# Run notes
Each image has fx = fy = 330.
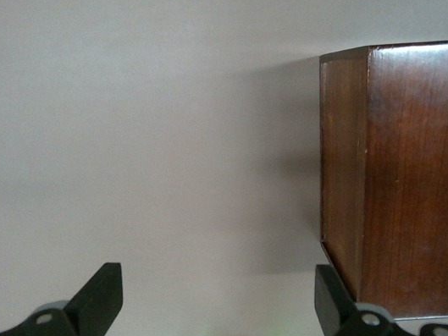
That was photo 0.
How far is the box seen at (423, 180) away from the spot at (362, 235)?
9.5 centimetres
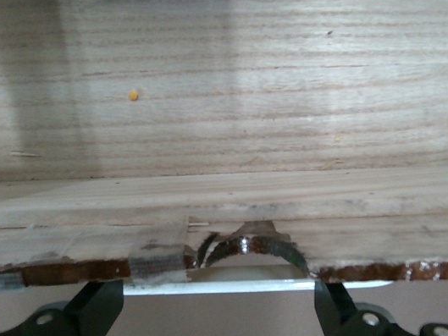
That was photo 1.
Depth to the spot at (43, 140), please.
17.4 centimetres
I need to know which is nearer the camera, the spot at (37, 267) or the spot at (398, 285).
The spot at (37, 267)
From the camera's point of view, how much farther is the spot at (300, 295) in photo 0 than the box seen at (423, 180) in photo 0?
29.2 centimetres
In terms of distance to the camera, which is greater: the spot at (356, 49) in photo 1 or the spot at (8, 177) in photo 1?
The spot at (8, 177) in photo 1
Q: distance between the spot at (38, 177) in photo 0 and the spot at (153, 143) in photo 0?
22.5 centimetres
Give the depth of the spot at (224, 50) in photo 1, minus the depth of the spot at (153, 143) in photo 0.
-42.8 centimetres
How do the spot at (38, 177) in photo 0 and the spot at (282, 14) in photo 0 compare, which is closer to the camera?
The spot at (282, 14) in photo 0
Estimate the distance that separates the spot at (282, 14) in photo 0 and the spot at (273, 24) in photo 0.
2.0 centimetres
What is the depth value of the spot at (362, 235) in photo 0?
39.3 centimetres
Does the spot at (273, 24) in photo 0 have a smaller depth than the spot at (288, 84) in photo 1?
No
